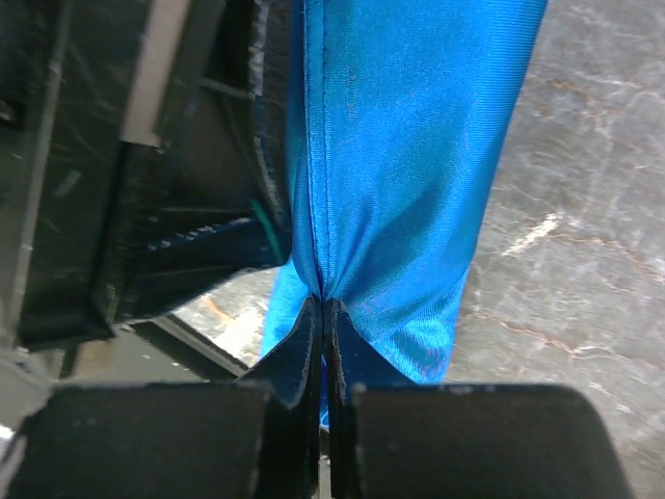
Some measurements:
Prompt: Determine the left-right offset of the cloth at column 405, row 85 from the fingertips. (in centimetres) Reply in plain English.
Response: Roughly 3 cm to the right.

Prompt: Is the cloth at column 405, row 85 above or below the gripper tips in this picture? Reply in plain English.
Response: In the picture, the cloth at column 405, row 85 is above the gripper tips.

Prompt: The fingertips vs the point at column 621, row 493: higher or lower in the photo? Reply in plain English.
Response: The fingertips are higher in the photo.

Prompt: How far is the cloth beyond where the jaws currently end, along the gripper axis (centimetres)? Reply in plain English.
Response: 5 cm forward.

